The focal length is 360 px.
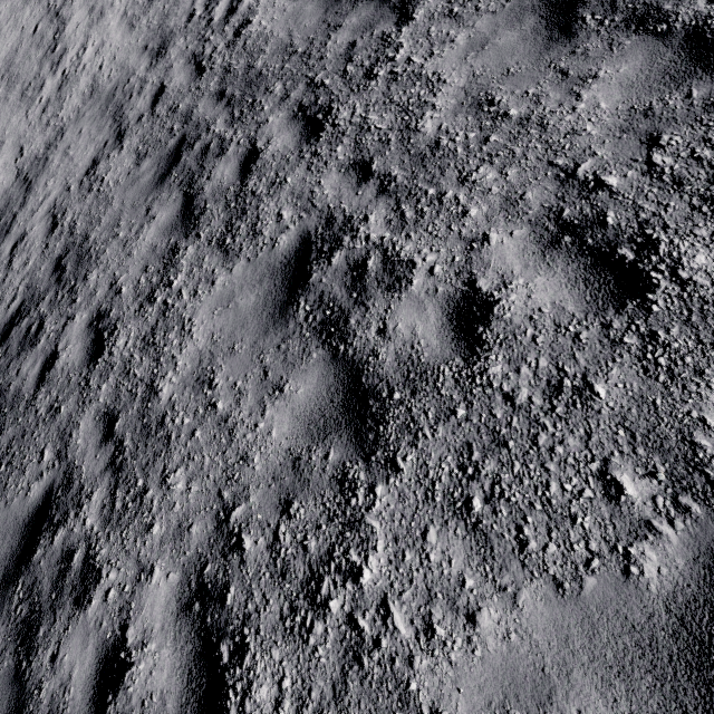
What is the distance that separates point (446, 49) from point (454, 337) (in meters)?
3.84

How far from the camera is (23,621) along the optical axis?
3482 millimetres

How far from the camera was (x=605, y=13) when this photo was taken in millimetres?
3564

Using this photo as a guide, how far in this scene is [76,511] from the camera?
378cm

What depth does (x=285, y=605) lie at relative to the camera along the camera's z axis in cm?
257

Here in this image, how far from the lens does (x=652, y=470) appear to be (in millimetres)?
2064

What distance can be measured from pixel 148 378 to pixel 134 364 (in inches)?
15.7

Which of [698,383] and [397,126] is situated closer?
[698,383]

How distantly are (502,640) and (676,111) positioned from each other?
13.4 feet

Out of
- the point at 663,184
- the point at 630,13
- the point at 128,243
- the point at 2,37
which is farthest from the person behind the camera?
the point at 2,37

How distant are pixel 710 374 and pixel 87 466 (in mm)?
5546

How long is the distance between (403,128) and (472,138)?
0.88 metres

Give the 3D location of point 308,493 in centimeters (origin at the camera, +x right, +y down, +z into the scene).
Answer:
(-38, 108, 283)

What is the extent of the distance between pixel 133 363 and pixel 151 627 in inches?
110

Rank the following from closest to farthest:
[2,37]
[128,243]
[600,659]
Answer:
[600,659] < [128,243] < [2,37]

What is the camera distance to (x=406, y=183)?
3.73 metres

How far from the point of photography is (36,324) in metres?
5.77

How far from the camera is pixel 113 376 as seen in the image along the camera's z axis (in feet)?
14.5

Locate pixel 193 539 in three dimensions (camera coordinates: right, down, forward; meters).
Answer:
(-1.41, 1.58, 3.08)

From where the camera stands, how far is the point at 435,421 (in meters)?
2.67

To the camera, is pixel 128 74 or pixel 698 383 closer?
pixel 698 383

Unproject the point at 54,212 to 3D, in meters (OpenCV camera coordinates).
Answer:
(-6.08, -2.90, 7.17)
